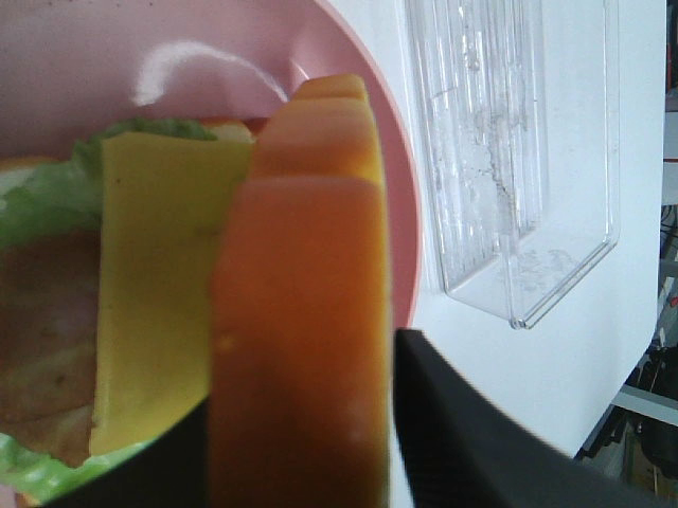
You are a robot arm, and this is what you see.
Tool frame: the cheese at pixel (160, 266)'s up/down offset from the tool axis?
13 mm up
What is the fingertip distance to the tray at pixel (509, 159)?
254 mm
What is the depth value of the cheese at pixel (160, 266)?
142 mm
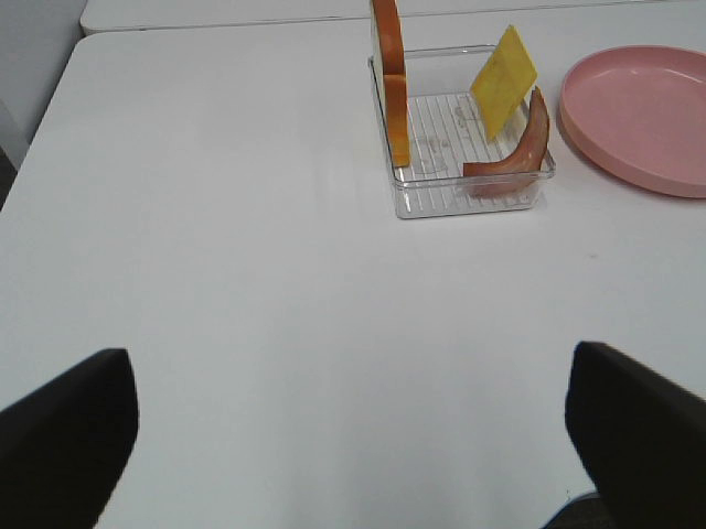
What is the fingertip distance to the meat strip at pixel (527, 149)?
395 mm
